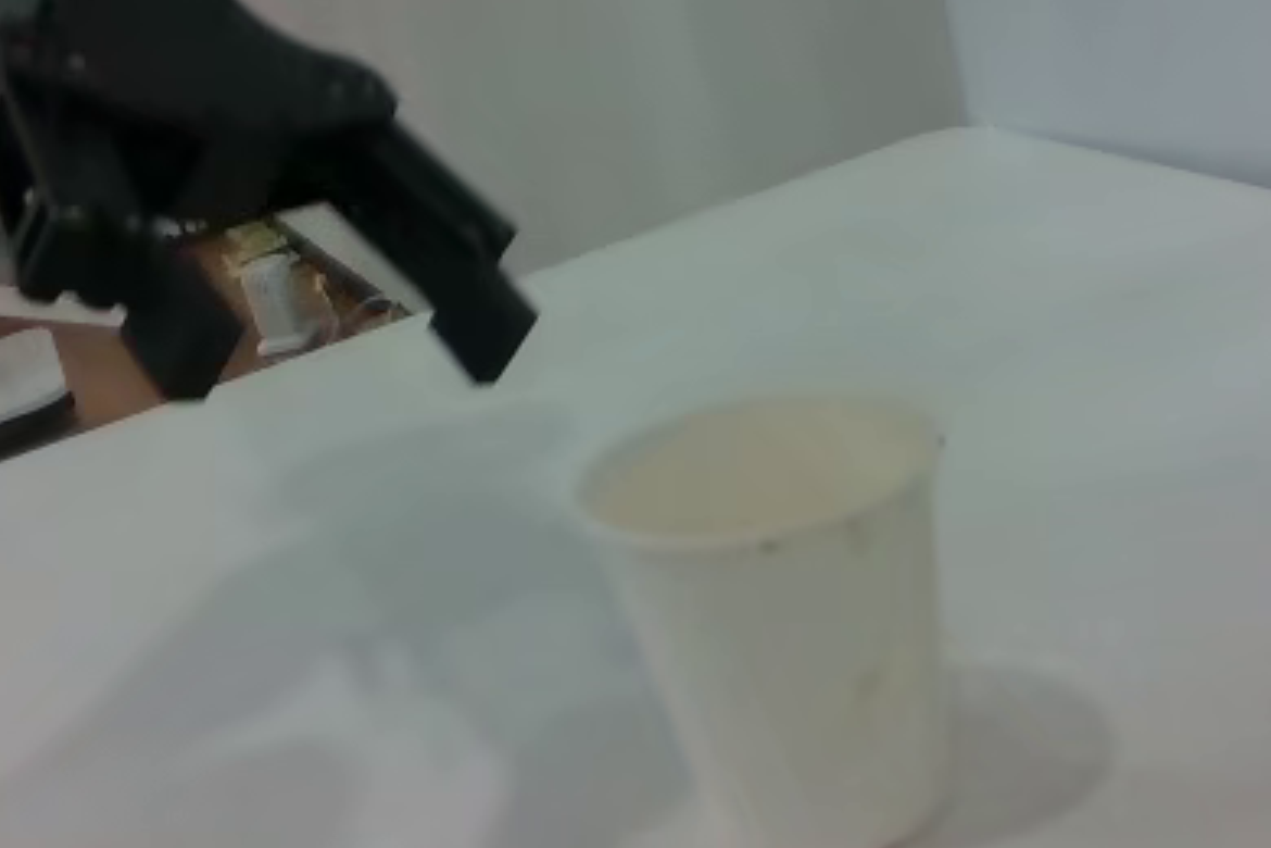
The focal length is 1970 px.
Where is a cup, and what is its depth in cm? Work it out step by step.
Pixel: (780, 608)
Edges: (635, 637), (941, 625)
Size in the image = √((941 − 635)² + (637 − 625)²) = 306 px
Physical size ≈ 6.2 cm
Distance from the camera = focal length × physical size / size in the image = 1970 × 6.2 / 306 = 39.9 cm
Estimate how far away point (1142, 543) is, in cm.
50.9
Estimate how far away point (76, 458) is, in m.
0.76
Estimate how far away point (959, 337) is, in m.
0.67
